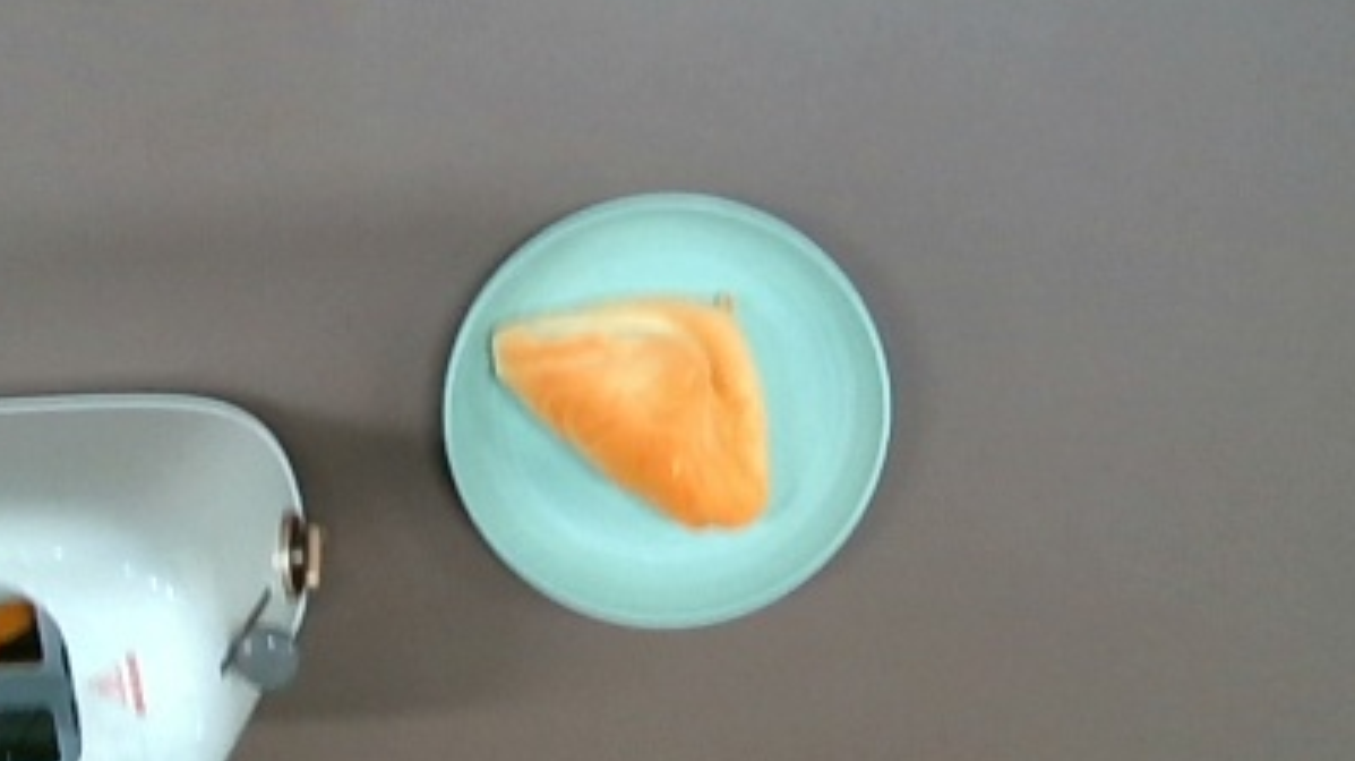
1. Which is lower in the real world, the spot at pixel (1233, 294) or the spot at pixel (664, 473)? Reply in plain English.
The spot at pixel (1233, 294) is lower.
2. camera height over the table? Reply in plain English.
The camera is at 59.1 cm.
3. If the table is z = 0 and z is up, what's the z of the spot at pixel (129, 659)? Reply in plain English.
It's 16.3 cm up.
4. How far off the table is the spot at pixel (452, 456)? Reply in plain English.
It's 2.3 cm up.
